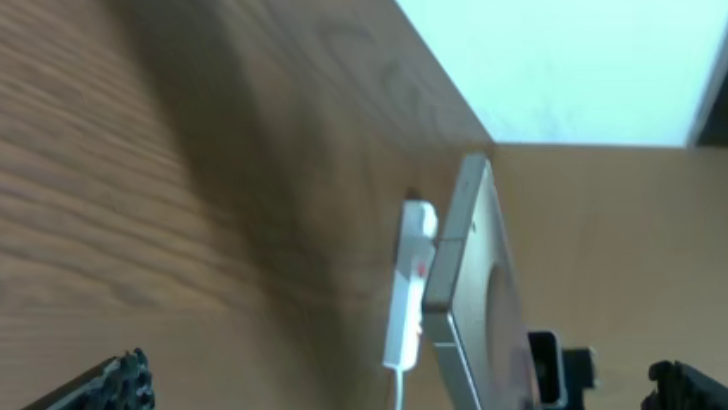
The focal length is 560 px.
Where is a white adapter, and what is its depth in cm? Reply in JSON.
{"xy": [417, 217], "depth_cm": 70.4}
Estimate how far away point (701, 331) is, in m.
0.951
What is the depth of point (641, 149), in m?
1.056
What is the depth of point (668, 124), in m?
0.941
